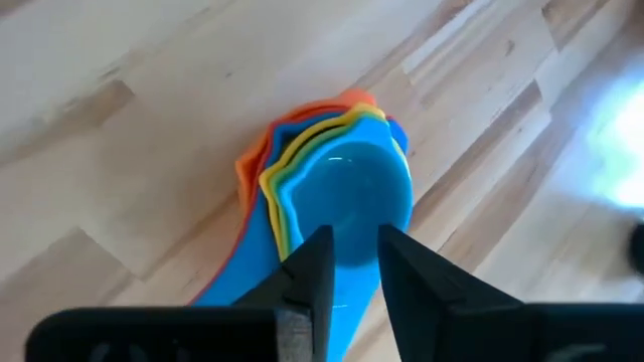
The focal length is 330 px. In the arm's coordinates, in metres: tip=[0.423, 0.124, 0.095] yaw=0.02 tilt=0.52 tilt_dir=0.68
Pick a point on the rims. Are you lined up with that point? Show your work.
Rims: pixel (347, 265)
Spot straight below the gripper: (318, 220)
Offset right in the picture: about 0.011 m
Offset up in the picture: about -0.020 m
Picture right, in the arm's axes = (cos(yaw), sin(yaw)) = (cos(0.02), sin(0.02)) = (1.000, 0.020)
Picture up, in the arm's axes = (-sin(yaw), cos(yaw)) = (-0.020, 1.000)
Move = offset right * picture right + offset up * picture up = 0.011 * (1.000, 0.020) + (-0.020) * (-0.020, 1.000) = (0.011, -0.020) m
Goal = tip + move = (0.423, 0.124) + (0.011, -0.020) = (0.434, 0.104) m
Distance to move = sqrt(0.011^2 + (-0.020)^2) = 0.023 m
Lined up (within 0.02 m)? 0.023 >= 0.02, so no
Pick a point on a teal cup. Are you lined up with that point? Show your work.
Teal cup: pixel (352, 196)
Spot straight below the gripper: (318, 220)
Offset right in the picture: about 0.016 m
Offset up in the picture: about 0.010 m
Picture right, in the arm's axes = (cos(yaw), sin(yaw)) = (cos(0.02), sin(0.02)) = (1.000, 0.020)
Picture up, in the arm's axes = (-sin(yaw), cos(yaw)) = (-0.020, 1.000)
Move = offset right * picture right + offset up * picture up = 0.016 * (1.000, 0.020) + 0.010 * (-0.020, 1.000) = (0.016, 0.010) m
Goal = tip + move = (0.423, 0.124) + (0.016, 0.010) = (0.439, 0.134) m
Distance to move = sqrt(0.016^2 + 0.010^2) = 0.019 m
Lined up (within 0.02 m)? 0.019 < 0.02, so yes
